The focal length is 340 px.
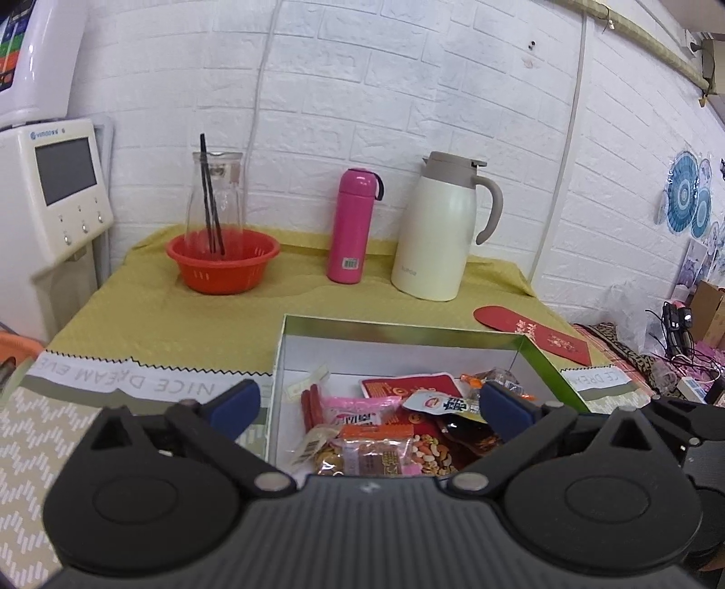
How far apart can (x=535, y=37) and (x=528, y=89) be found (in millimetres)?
141

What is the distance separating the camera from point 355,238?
0.573m

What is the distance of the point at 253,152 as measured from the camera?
537mm

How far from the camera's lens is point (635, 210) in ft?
2.528

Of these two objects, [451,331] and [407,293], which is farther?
[407,293]

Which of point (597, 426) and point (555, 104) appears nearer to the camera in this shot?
point (597, 426)

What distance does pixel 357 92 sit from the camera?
0.525 meters

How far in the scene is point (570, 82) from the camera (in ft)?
1.869

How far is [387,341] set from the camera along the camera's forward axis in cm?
34.7

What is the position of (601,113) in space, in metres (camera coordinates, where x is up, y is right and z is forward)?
(0.478, 0.580, 0.613)

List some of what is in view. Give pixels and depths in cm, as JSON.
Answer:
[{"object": "green box", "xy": [408, 329], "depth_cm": 34.7}, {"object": "nut packet", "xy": [431, 456], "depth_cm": 24.9}, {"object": "orange basket", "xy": [222, 263], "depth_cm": 42.7}, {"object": "cream jug", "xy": [440, 231], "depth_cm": 55.9}, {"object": "pink flask", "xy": [351, 227], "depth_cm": 56.4}]

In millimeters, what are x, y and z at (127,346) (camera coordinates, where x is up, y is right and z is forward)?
(-53, -288, 315)

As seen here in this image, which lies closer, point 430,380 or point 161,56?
point 430,380

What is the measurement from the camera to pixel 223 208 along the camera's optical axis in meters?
0.455

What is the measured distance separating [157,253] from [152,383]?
1.195 ft

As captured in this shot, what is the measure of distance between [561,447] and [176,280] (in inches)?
21.85

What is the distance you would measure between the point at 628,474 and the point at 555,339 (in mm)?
565

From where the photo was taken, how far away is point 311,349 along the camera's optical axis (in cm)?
33.8
